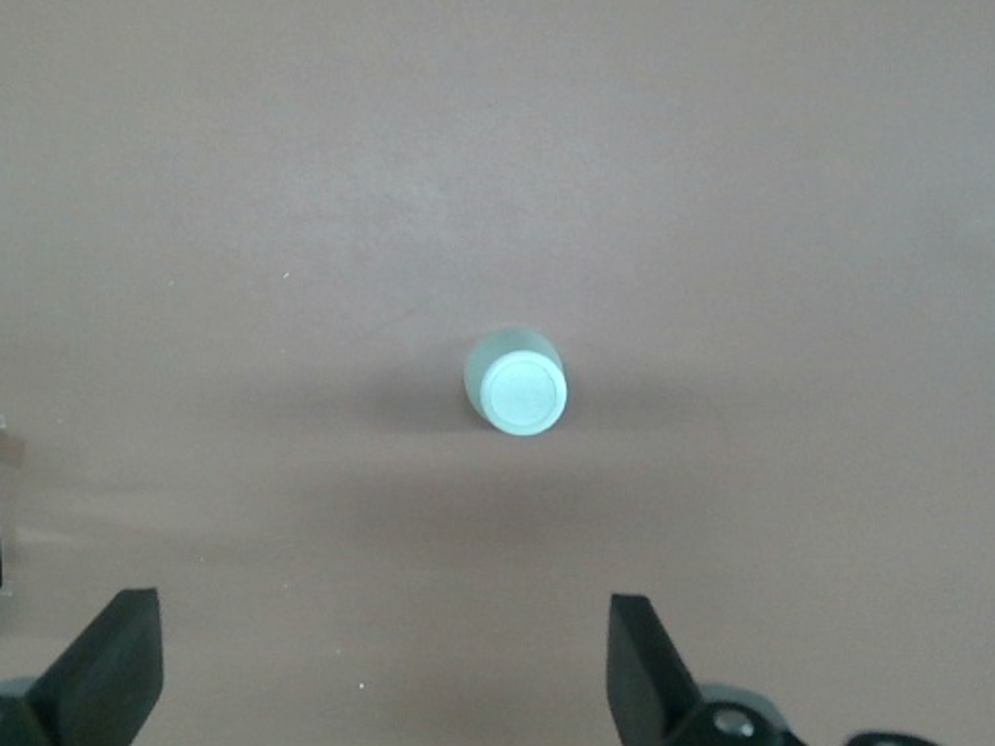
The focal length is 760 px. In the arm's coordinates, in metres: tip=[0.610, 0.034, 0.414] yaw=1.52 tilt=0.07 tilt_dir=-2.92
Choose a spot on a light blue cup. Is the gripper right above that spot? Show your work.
Light blue cup: at (514, 373)
Where the gripper would land: (435, 389)
Gap right in the image ~ 0.053 m
Gap up in the image ~ 0.020 m
Image right, in the arm's axes = (cos(yaw), sin(yaw)) = (cos(1.52), sin(1.52)) = (0.051, 0.999)
Image up, in the arm's axes = (-sin(yaw), cos(yaw)) = (-0.999, 0.051)
Move = gap right * image right + gap up * image up = 0.053 * (0.051, 0.999) + 0.020 * (-0.999, 0.051) = (-0.017, 0.054) m
Target = tip + move = (0.610, 0.034) + (-0.017, 0.054) = (0.593, 0.088) m
Distance to move = sqrt((-0.017)**2 + 0.054**2) = 0.057 m
Lined up (within 0.02 m)? 0.057 >= 0.02, so no
